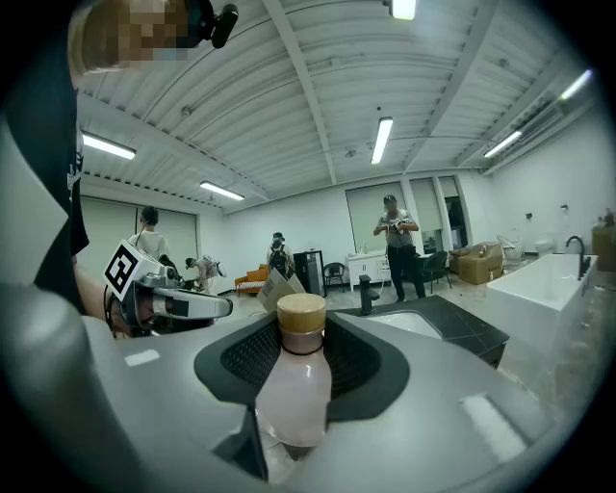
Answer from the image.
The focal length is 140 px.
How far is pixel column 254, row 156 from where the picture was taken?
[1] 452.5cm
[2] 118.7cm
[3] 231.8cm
3
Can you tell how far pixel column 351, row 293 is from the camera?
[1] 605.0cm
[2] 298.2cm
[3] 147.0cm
2
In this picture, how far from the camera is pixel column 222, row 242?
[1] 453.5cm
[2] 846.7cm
1
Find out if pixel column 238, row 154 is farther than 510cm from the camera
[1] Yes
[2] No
2
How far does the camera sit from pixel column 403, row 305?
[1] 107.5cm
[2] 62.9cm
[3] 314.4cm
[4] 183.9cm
2
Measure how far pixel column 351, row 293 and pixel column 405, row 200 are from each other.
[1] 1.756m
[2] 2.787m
2
